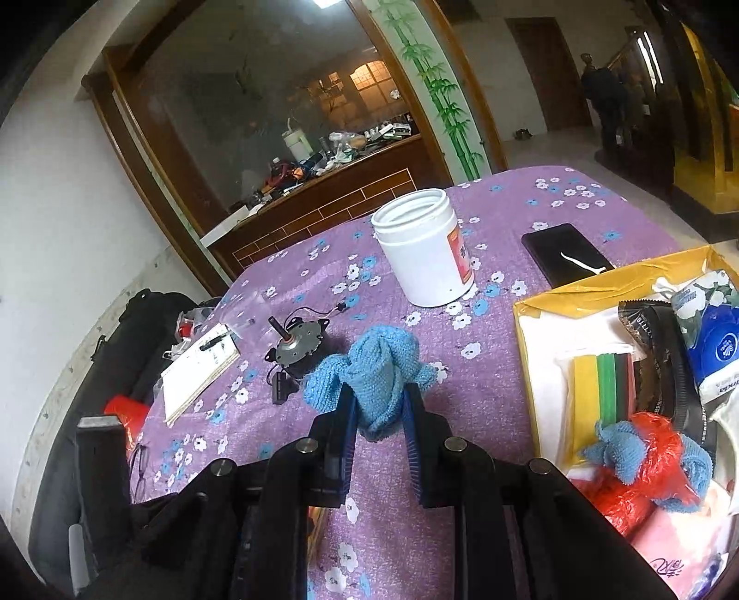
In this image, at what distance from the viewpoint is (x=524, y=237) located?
315 millimetres

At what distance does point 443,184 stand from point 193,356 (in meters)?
1.05

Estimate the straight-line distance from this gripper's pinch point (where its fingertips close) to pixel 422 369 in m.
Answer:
0.03

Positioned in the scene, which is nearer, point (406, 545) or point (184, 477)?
point (406, 545)

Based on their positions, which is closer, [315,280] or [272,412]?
[272,412]

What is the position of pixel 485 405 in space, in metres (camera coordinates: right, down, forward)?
(0.081, 0.066, 0.194)

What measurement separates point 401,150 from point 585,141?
3.40m

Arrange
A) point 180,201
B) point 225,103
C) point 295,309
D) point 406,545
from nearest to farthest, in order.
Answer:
1. point 406,545
2. point 295,309
3. point 225,103
4. point 180,201

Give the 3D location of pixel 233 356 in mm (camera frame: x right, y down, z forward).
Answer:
(-228, 62, 412)

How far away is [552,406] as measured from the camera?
0.17 meters

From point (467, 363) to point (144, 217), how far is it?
201.7cm

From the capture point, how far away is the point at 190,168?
3.886 ft

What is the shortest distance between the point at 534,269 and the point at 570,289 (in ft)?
0.34

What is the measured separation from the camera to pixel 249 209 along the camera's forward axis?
1324 millimetres

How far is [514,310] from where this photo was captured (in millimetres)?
196

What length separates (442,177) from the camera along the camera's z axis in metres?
1.03

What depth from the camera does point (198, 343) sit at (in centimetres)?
51.2

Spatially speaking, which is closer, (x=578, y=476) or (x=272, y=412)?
(x=578, y=476)

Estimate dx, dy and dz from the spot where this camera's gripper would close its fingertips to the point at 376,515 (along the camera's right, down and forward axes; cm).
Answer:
(-0.1, 10.2, 3.6)

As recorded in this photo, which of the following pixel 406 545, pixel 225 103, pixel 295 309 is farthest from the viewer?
pixel 225 103

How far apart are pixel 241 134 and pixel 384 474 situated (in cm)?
153.3

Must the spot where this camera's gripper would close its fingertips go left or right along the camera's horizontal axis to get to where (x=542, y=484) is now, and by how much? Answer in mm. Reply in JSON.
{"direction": "right", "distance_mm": 43}

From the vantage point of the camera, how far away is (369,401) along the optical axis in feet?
0.39

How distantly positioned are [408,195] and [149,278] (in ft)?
5.80

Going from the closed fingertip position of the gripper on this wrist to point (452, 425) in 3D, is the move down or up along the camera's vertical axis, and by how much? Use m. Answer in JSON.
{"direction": "down", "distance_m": 0.043}

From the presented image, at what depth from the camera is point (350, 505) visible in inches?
6.99

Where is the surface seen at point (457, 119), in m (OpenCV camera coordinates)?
(0.344, -0.844, 0.957)
